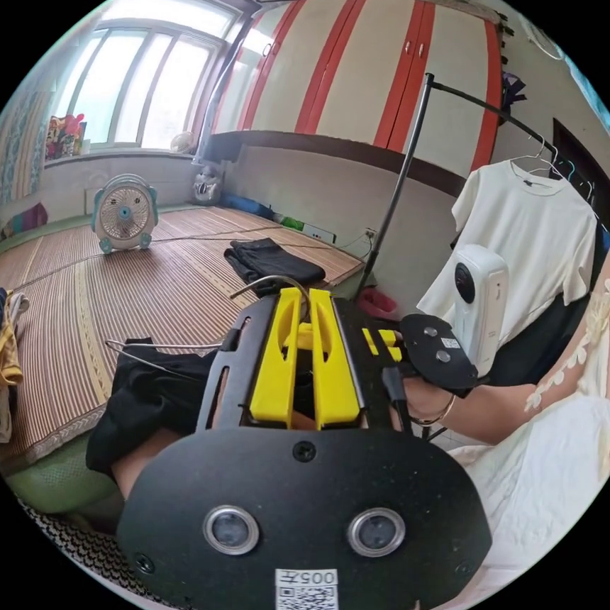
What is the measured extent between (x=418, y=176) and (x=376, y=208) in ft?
1.440

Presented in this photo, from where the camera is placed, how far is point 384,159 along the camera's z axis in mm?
1053

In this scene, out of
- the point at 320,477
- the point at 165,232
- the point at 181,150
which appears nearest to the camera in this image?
the point at 320,477

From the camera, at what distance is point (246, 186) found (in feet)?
6.421

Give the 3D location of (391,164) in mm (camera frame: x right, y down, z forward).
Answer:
(606, -980, 1114)

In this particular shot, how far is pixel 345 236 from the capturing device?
168.9 centimetres

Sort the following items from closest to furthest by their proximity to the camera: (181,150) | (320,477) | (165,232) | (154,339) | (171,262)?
(320,477), (154,339), (171,262), (165,232), (181,150)

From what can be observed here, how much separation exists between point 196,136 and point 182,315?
228.4 cm

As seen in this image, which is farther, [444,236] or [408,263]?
[408,263]

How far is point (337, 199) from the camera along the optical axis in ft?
5.241

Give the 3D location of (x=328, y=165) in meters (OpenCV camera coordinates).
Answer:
(0.209, -1.232, 1.502)

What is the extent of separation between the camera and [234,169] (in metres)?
1.931

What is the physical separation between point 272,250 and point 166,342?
711mm

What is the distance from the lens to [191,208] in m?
1.589

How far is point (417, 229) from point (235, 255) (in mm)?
1376

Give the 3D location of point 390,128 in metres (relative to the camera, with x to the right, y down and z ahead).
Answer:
(0.468, -0.966, 0.766)

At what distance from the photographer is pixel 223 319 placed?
22.91 inches

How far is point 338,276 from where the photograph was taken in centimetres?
107.7

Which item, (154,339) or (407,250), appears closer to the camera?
(154,339)

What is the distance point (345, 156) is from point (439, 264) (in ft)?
3.829

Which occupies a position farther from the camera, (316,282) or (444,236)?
(444,236)

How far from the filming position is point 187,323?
1.725 ft

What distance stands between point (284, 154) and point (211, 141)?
745mm
